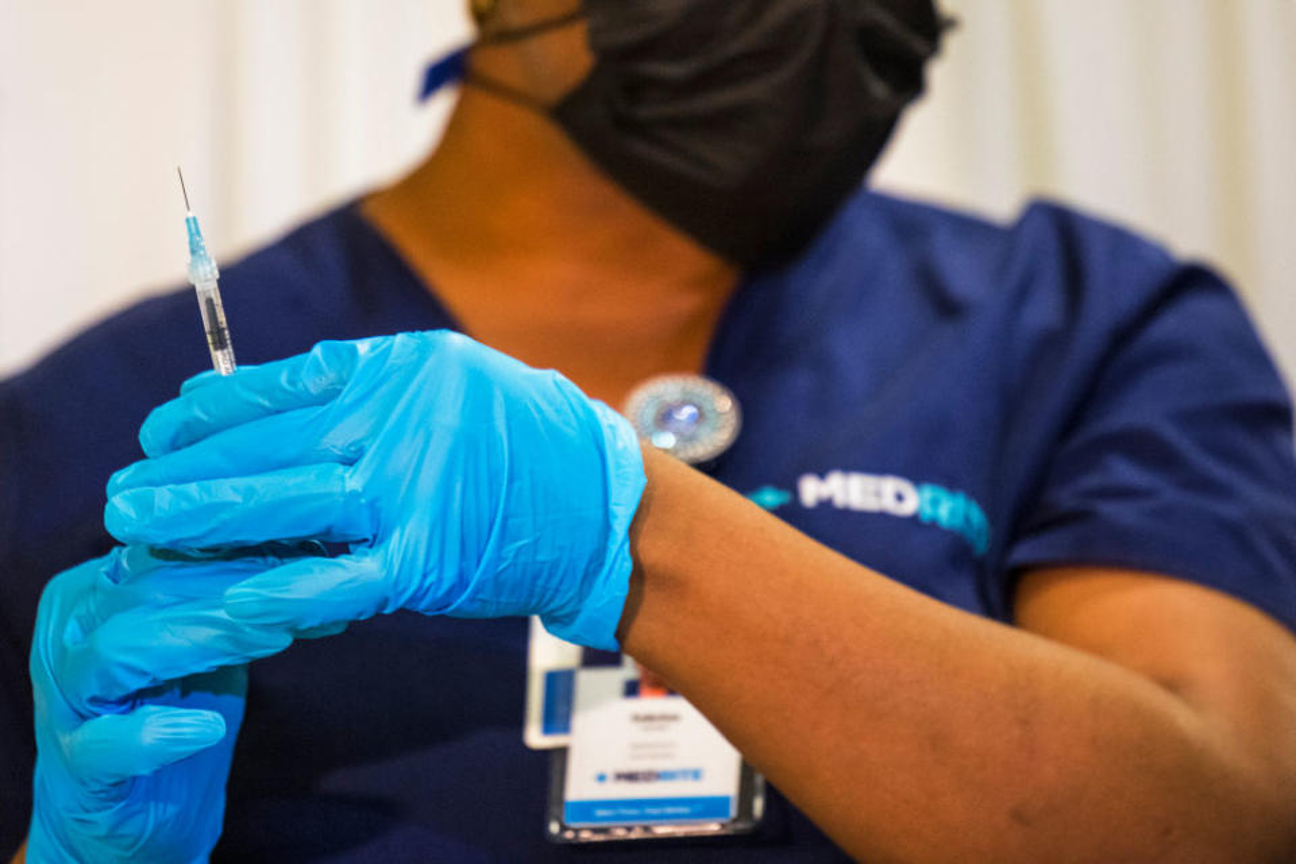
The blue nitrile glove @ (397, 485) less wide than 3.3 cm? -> no
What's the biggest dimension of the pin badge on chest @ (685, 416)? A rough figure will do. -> Probably 4 cm.
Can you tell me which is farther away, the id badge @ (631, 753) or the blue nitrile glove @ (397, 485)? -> My answer is the id badge.
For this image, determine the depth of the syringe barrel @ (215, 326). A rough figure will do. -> 57 cm.
